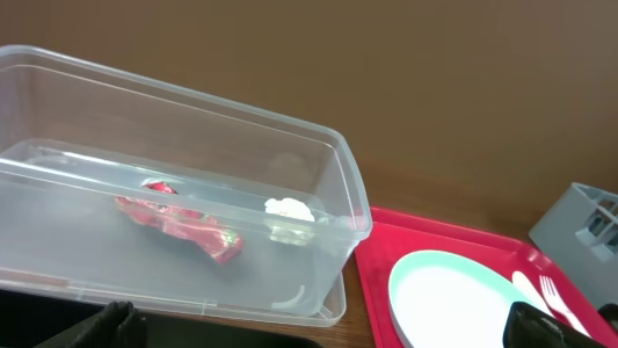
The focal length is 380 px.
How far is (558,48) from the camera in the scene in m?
0.56

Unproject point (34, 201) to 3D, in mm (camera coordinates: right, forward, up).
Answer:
(-158, 222, -16)

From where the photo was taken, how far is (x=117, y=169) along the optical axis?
0.40 metres

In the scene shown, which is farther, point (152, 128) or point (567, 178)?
point (567, 178)

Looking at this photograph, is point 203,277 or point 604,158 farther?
point 604,158

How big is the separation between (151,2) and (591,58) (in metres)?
0.66

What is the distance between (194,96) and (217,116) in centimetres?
2.8

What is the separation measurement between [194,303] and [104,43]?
1.392 feet

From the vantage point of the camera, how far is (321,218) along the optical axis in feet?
1.24

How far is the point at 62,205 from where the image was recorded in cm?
22.4

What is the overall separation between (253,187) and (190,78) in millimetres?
232

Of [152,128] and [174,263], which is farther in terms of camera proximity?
[152,128]

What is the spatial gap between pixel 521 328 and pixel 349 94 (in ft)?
1.73

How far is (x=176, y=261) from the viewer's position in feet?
0.84

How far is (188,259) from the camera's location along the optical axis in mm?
256

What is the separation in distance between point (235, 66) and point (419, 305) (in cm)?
40.8

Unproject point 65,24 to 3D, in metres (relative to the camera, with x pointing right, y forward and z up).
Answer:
(-0.326, 0.523, 0.199)

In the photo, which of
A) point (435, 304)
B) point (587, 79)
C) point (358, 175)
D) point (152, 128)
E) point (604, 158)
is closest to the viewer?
point (358, 175)

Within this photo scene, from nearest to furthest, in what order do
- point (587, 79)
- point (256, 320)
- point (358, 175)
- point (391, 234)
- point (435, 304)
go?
point (256, 320) < point (358, 175) < point (435, 304) < point (391, 234) < point (587, 79)

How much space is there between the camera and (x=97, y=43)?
53.6cm

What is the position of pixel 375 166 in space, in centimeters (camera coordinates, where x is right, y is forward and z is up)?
(10.9, 61.8, 1.2)

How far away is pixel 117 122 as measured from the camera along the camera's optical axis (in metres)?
0.38

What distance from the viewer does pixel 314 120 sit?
0.60 meters
